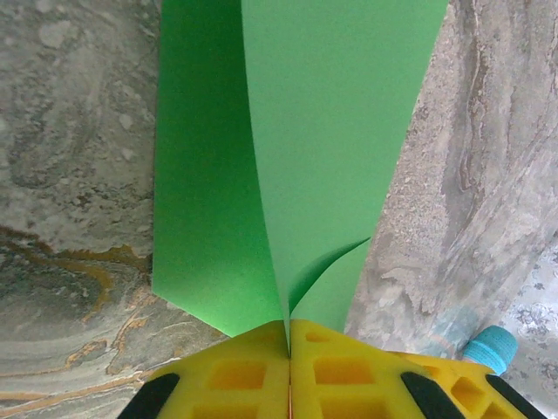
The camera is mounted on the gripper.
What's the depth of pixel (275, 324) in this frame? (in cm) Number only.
8.5
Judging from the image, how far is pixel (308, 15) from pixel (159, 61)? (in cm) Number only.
3.7
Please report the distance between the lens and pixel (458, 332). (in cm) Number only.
36.6
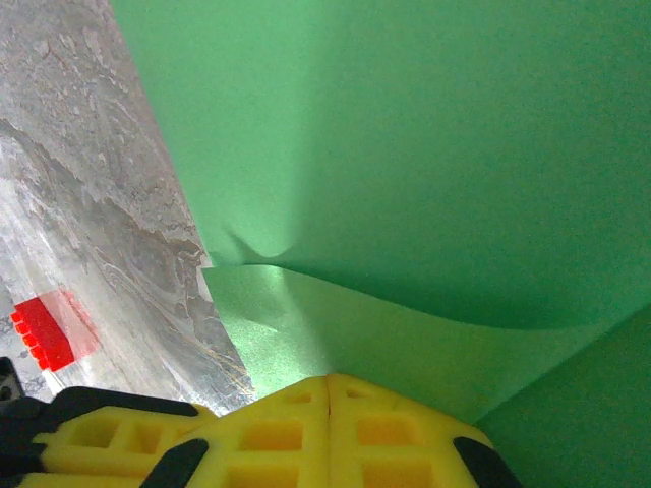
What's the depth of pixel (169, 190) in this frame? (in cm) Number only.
11.2
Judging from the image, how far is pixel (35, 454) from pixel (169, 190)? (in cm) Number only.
7.1
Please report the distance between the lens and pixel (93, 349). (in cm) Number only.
28.1
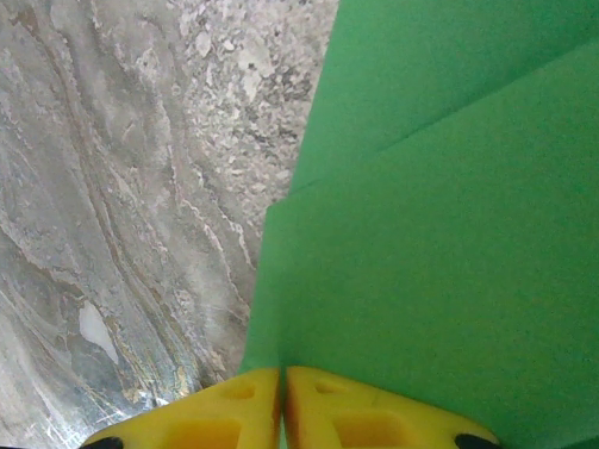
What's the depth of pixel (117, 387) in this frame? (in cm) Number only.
14.8
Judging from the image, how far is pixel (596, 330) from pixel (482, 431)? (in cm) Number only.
2.2
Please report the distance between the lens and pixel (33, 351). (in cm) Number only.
18.9
